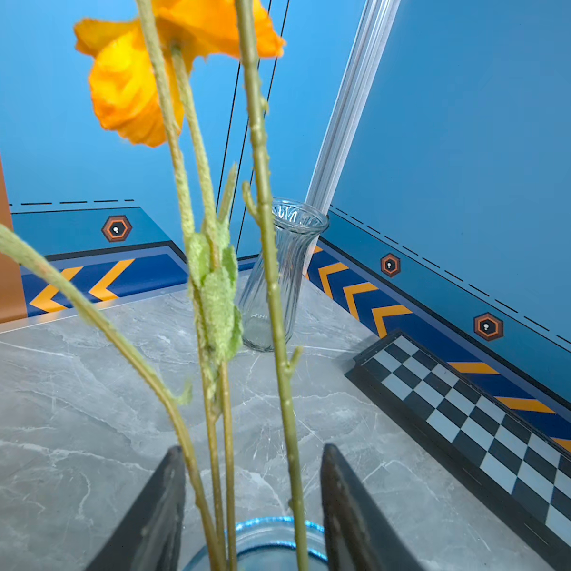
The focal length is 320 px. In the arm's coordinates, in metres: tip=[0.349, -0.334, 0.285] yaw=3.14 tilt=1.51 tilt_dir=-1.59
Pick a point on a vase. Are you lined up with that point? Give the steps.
Vase: pixel (301, 222)
Spot straight below the gripper: (226, 525)
Gap right in the image ≈ 0.091 m
Gap up in the image ≈ 0.382 m
Image right, in the arm's axes = (cos(yaw), sin(yaw)) = (cos(3.14), sin(3.14)) = (-1.000, 0.002)
Image up, in the arm's axes = (-sin(yaw), cos(yaw)) = (-0.002, -1.000)
Move = gap right × image right + gap up × image up = 0.091 × (-1.000, 0.002) + 0.382 × (-0.002, -1.000) = (-0.092, -0.382) m
Goal = tip + move = (0.349, -0.334) + (-0.092, -0.382) = (0.257, -0.716) m
Length of the move = √((-0.092)² + (-0.382)²) = 0.393 m
Lined up (within 0.02 m)? 0.393 ≥ 0.02, so no
